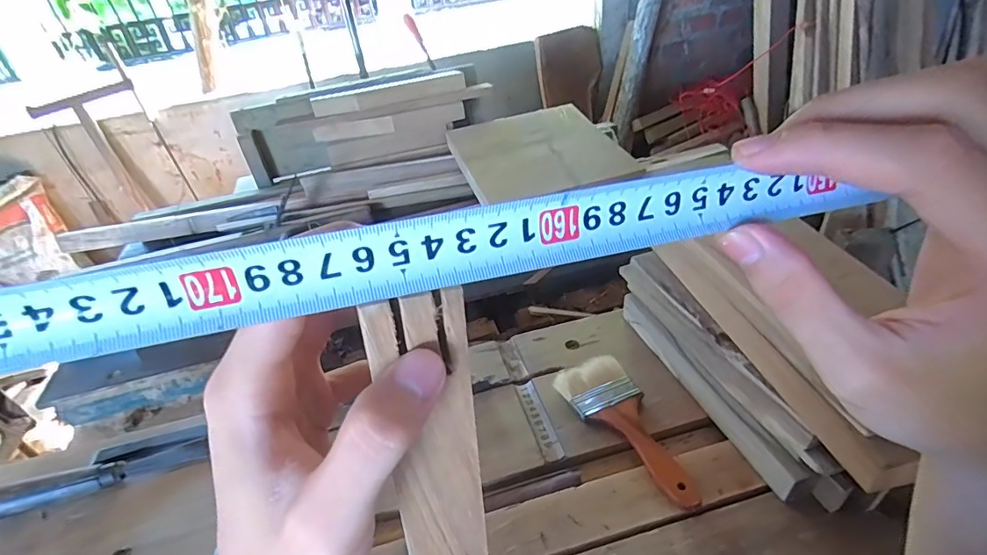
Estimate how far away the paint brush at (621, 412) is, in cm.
49.6
